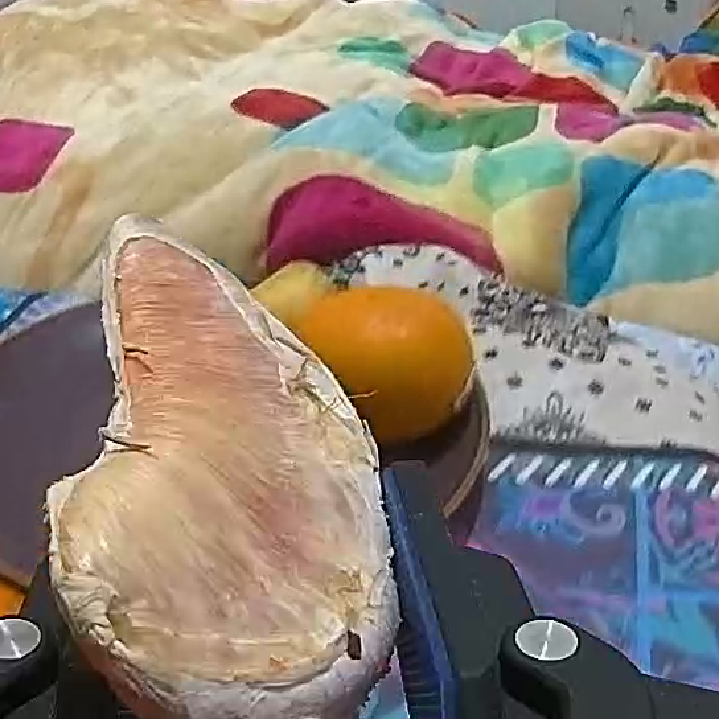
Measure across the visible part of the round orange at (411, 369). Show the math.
Physical size ≈ 5.6 cm
Opposite edges: (350, 290), (450, 420)
Apparent size = √((450 − 350)² + (420 − 290)²) = 164 px
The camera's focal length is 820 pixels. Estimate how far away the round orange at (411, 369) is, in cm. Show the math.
Distance = focal length × physical size ÷ apparent size = 820 × 5.6 ÷ 164 = 28.0 cm
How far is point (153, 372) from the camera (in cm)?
11.6
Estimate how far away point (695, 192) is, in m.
0.540
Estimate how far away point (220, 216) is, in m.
0.544
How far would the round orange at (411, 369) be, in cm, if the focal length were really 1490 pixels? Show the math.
Distance = focal length × physical size ÷ apparent size = 1490 × 5.6 ÷ 164 = 50.9 cm
